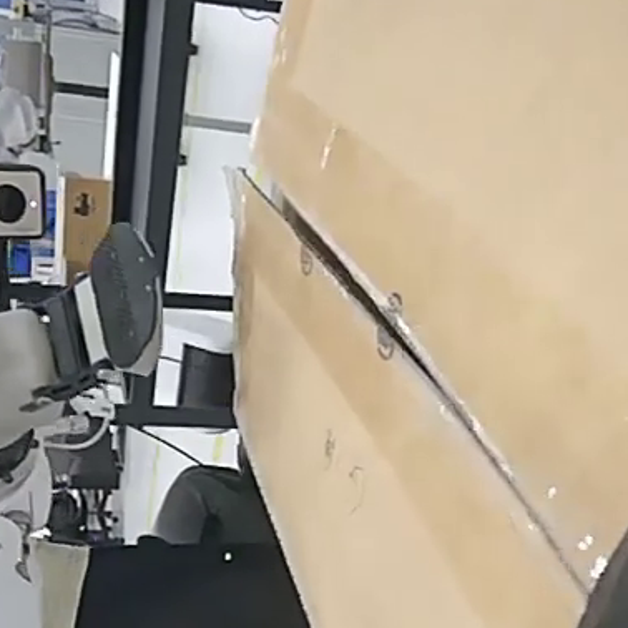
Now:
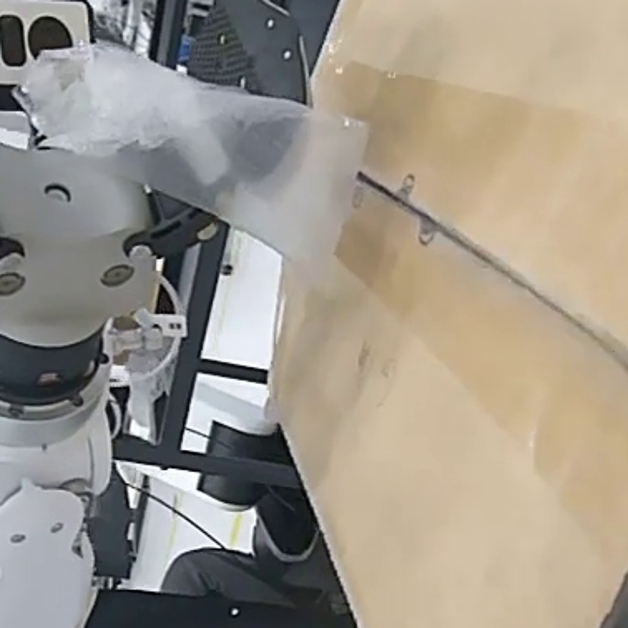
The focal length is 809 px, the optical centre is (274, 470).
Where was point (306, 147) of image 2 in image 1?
moved
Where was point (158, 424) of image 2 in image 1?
[130, 385]
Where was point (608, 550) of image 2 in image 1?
out of view
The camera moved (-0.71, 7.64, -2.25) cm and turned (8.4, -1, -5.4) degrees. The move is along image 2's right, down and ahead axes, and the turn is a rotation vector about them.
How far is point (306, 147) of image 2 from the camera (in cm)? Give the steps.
Same point in image 1: it moved, so can't triangulate
Depth by eye ≈ 24.8 cm
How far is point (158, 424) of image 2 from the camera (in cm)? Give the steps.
Same point in image 1: (130, 385)
Lens distortion: small
Corrected for the turn = (130, 385) rotated by (-8.4, 1, 5.4) degrees = (148, 491)
Shift in y = 491 − 424 = 67 px
Pixels from centre = 491 − 470 = 21 px
Depth = (focal length × move down − pixels from centre × move ahead) ÷ shift = (809 × 7.64 − 21 × (-2.25)) ÷ 67 = (6180.76 − (-47.25)) ÷ 67 = 6228.01 ÷ 67 = 93.0 cm
